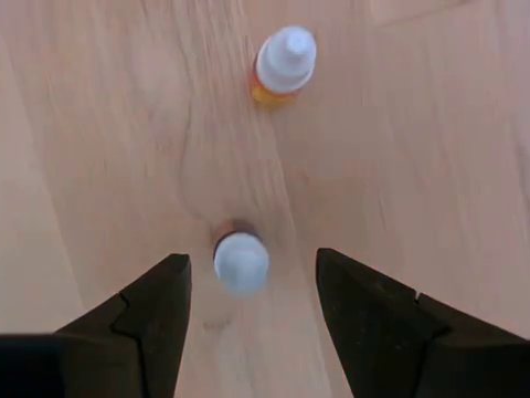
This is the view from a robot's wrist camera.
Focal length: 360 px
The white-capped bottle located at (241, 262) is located 5 mm from the end effector's fingertips.
